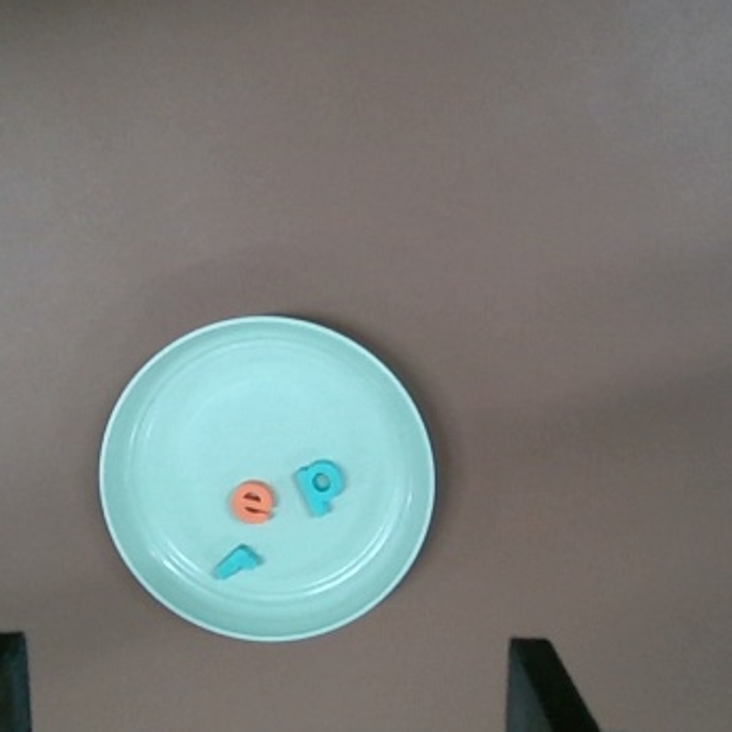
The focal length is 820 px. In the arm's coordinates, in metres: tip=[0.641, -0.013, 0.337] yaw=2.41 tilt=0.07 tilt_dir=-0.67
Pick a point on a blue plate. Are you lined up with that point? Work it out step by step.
Blue plate: at (270, 402)
Spot straight below the gripper: (343, 391)
Error right in the picture ≈ -0.045 m
Error up in the picture ≈ -0.007 m
Picture right, in the arm's axes = (cos(yaw), sin(yaw)) = (cos(2.41), sin(2.41)) = (-0.744, 0.668)
Picture up, in the arm's axes = (-sin(yaw), cos(yaw)) = (-0.668, -0.744)
Move = error right * picture right + error up * picture up = -0.045 * (-0.744, 0.668) + (-0.007) * (-0.668, -0.744) = (0.038, -0.025) m
Target = tip + move = (0.641, -0.013) + (0.038, -0.025) = (0.679, -0.038) m
Length of the move = sqrt(0.038^2 + (-0.025)^2) = 0.045 m
Lined up (within 0.02 m)? 0.045 >= 0.02, so no
